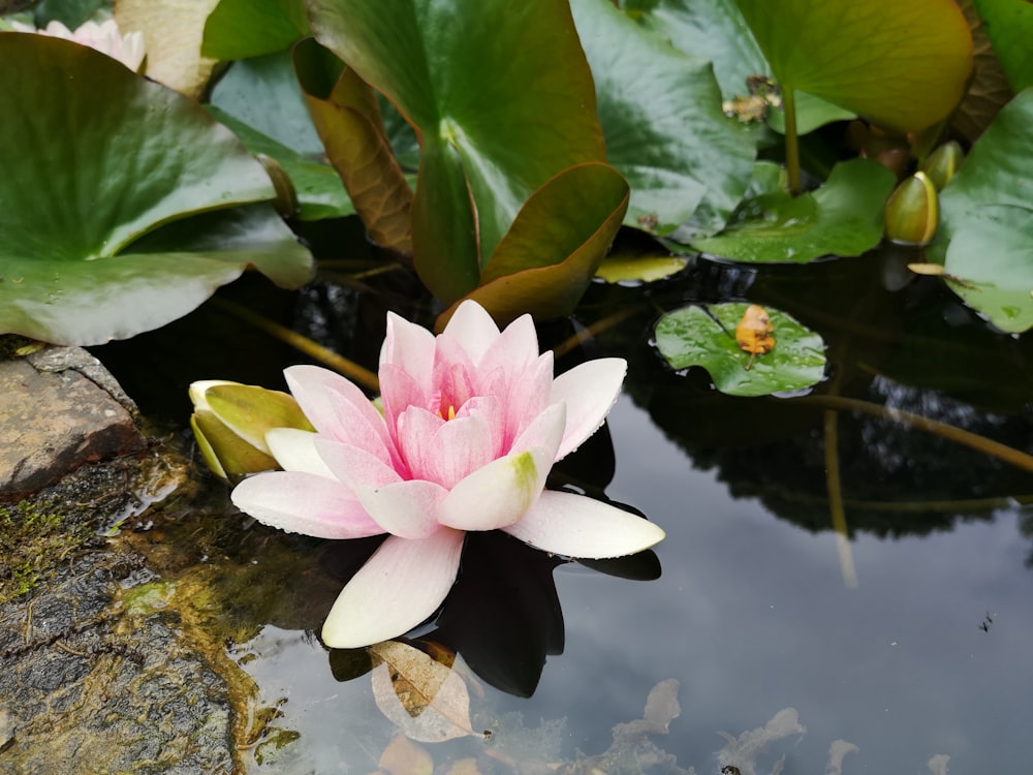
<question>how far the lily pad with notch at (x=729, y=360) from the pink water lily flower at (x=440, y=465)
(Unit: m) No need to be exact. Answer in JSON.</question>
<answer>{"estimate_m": 0.16}</answer>
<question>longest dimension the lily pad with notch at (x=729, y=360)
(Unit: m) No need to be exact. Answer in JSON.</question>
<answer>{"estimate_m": 0.07}</answer>
